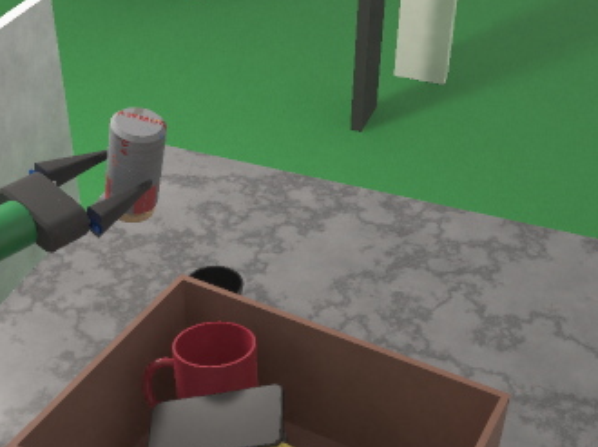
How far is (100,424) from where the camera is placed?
1.06m

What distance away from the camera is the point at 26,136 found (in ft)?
5.35

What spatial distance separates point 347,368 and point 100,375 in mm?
265

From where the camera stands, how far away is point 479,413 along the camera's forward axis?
40.05 inches

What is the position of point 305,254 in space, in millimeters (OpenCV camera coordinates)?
(10, 46, 1452)

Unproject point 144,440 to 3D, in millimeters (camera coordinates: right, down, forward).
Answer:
(-182, 256, 1152)

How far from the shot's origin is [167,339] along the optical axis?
1.14 metres

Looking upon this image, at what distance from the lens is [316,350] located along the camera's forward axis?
1087 mm

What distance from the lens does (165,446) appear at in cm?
101.4

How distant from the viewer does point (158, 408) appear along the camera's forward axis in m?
1.05

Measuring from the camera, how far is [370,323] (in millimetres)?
1332

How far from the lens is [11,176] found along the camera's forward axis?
5.295 feet

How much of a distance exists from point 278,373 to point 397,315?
0.26m

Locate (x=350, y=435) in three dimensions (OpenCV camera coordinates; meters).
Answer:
(0.060, 0.247, 1.136)
